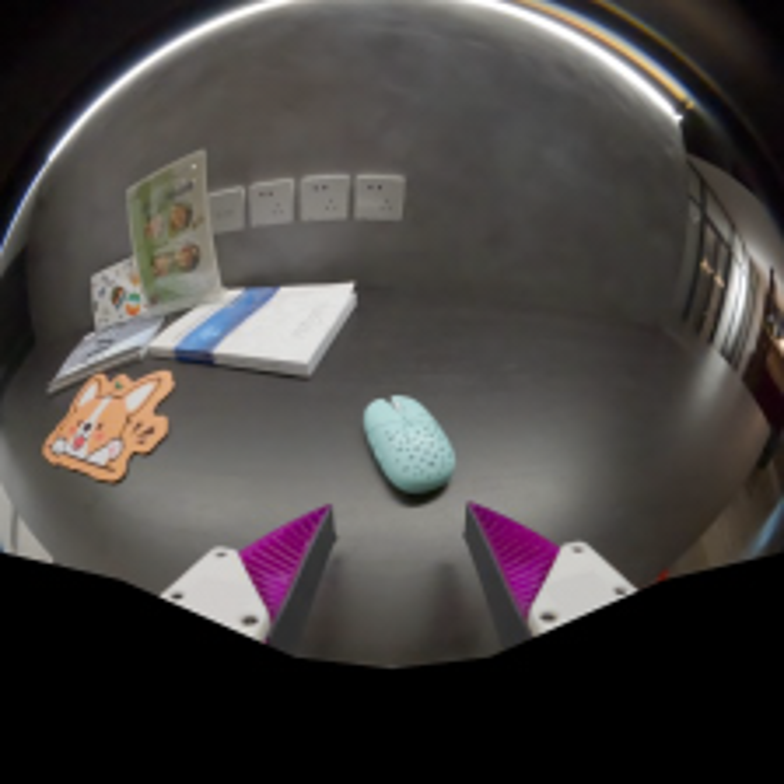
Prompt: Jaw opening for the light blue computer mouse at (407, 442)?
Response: 55 mm

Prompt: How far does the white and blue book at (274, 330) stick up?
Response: 35 mm

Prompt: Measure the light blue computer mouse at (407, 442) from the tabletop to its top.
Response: 32 mm

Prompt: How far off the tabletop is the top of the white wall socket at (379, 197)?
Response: 229 mm

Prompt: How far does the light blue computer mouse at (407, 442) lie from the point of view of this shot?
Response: 239 mm

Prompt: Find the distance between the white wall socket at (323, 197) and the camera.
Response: 470 mm

